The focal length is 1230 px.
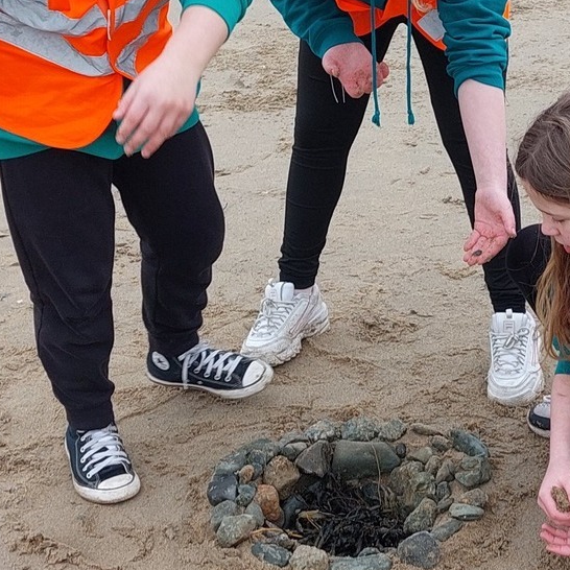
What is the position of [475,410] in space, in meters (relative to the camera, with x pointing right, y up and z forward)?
(0.48, -0.32, 3.10)

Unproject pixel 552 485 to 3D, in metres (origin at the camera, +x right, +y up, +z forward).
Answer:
(0.54, -0.40, 2.44)

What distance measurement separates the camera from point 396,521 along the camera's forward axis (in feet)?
9.36

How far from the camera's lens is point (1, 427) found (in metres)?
3.16

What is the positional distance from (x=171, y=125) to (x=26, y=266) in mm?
732

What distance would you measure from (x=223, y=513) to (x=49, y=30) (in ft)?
3.64

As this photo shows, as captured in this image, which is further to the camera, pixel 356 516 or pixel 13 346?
pixel 13 346

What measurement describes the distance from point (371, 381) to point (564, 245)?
102 cm

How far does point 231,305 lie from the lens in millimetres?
3674

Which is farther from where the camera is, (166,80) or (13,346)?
(13,346)

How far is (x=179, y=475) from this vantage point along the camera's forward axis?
2.96 metres

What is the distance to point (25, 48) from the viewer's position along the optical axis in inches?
94.2

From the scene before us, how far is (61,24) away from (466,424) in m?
1.40

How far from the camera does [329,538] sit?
2.82 m

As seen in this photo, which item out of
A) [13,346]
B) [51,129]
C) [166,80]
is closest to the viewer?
[166,80]

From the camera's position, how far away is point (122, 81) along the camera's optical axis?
2476 mm

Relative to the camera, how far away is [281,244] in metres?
3.74

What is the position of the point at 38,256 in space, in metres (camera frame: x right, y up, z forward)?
(-0.51, 0.06, 2.62)

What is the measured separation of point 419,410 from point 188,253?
2.43ft

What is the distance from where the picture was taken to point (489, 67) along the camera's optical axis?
264 cm

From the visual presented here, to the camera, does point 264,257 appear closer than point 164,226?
No

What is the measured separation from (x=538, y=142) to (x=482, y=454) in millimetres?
938

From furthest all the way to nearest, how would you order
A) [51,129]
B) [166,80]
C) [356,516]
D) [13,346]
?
1. [13,346]
2. [356,516]
3. [51,129]
4. [166,80]
